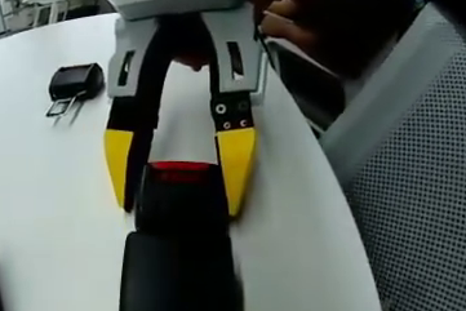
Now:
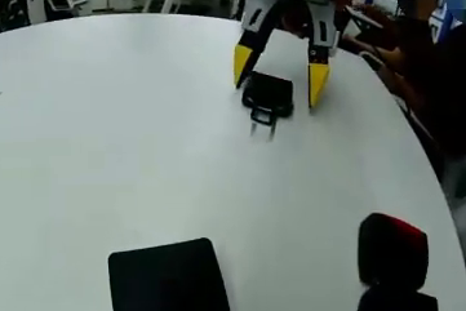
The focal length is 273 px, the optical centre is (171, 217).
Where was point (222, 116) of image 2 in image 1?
[34, 120]
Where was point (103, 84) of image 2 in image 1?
out of view
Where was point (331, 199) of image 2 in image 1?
hidden
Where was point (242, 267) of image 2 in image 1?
[22, 252]
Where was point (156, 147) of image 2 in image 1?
out of view
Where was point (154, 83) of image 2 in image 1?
out of view
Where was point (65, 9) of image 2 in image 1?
out of view
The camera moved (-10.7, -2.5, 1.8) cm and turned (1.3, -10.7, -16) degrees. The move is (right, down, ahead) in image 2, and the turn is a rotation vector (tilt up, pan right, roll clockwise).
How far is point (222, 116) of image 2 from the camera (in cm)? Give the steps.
Match in image 1: (34, 120)
Lens distortion: too large to triangulate
Estimated depth ≈ 23.8 cm
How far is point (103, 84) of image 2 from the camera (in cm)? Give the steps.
Match in image 1: out of view, so can't triangulate
Estimated depth ≈ 28.5 cm
